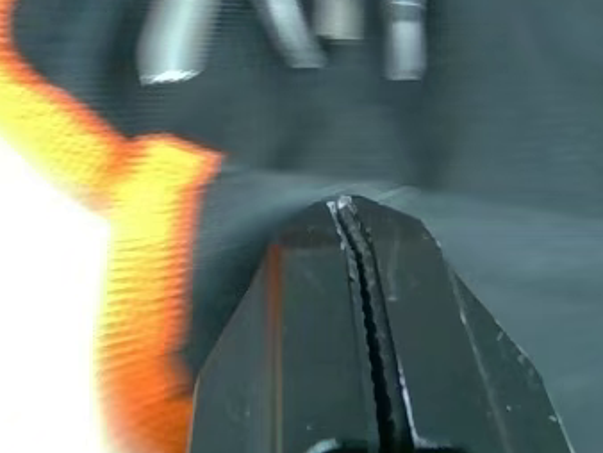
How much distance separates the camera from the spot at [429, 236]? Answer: about 8.3 cm
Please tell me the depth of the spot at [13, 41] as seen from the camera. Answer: about 10.8 cm
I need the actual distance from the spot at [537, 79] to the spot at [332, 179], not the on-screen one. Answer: about 5.0 cm
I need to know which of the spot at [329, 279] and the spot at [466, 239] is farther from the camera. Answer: the spot at [466, 239]
